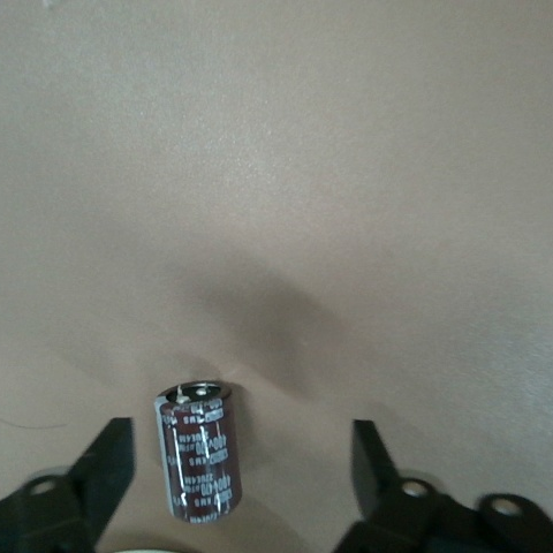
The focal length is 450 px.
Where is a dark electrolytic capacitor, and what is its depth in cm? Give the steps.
Position in the image: (195, 415)
Edge pixels: (191, 383), (209, 521)
Span in the image = √((209 − 191)² + (521 − 383)²) = 139 px
Actual span ≈ 5.2 cm
Depth = focal length × actual span ÷ span in the image = 450 × 5.2 ÷ 139 = 16.8 cm
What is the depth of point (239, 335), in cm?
18.4
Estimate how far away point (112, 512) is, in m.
0.136
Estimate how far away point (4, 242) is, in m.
0.190
